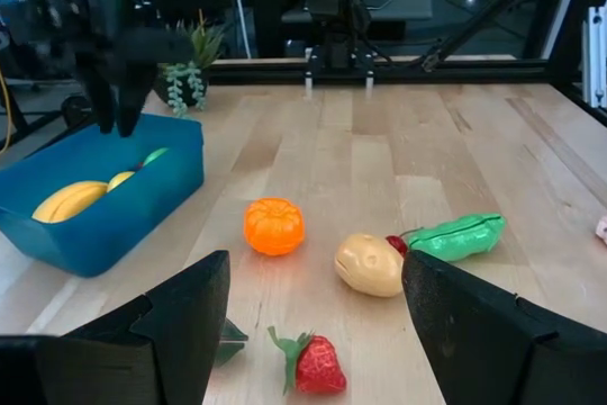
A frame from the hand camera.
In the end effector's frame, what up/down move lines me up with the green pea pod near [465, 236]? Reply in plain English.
The up/down move of the end effector in its own frame that lines it up with the green pea pod near [465, 236] is 62mm down.

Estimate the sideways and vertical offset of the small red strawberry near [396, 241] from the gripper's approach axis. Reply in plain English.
To line the gripper up with the small red strawberry near [396, 241] in its own frame, it should move 79mm right and 70mm down.

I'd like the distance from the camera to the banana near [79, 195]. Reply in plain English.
The distance between the lens and the banana near [79, 195] is 352mm.

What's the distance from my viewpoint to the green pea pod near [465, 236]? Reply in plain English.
The photo places the green pea pod near [465, 236] at a depth of 280mm.

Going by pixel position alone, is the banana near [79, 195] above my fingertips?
Yes.

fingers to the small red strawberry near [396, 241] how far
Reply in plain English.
Measured at the fingertips, my distance to the small red strawberry near [396, 241] is 197mm.

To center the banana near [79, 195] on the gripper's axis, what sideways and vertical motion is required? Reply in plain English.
To line the gripper up with the banana near [79, 195] in its own frame, it should move 210mm left and 55mm down.

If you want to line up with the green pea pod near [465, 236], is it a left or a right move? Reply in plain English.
The lateral correction needed for the green pea pod near [465, 236] is to the right.

